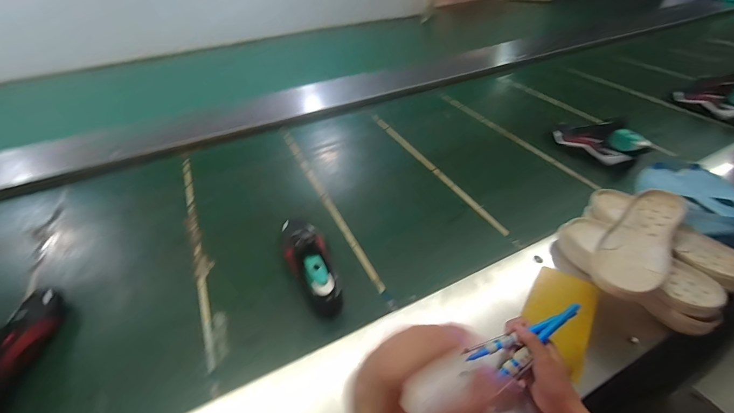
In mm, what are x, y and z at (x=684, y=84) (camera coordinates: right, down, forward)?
(1303, -499, 1312)

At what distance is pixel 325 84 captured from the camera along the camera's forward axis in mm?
2211

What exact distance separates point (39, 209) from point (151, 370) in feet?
1.985

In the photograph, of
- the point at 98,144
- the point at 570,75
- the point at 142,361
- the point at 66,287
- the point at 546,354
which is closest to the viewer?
the point at 546,354

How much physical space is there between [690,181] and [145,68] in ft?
9.135

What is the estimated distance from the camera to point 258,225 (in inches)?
29.82

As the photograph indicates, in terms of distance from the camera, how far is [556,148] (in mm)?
915

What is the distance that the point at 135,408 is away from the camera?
1.726ft

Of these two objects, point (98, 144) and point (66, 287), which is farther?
point (98, 144)

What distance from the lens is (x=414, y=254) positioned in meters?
0.749

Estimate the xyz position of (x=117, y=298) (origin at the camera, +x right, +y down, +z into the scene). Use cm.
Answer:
(-50.1, 18.5, 64.2)

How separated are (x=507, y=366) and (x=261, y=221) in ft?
1.902

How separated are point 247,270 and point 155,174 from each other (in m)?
0.601

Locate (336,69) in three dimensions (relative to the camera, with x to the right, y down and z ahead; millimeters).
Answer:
(-205, -919, 2147)

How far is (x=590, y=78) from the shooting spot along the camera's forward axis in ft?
4.171

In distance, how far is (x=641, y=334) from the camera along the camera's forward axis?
0.530m

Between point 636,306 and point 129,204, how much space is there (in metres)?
1.264

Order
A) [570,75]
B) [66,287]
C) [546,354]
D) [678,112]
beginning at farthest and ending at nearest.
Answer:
[570,75] > [678,112] > [66,287] > [546,354]

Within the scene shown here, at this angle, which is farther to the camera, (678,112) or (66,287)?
(678,112)

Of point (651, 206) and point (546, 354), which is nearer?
point (546, 354)

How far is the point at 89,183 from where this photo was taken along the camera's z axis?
0.949 meters

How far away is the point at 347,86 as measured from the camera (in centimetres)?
221.4

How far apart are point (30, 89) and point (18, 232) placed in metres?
1.848
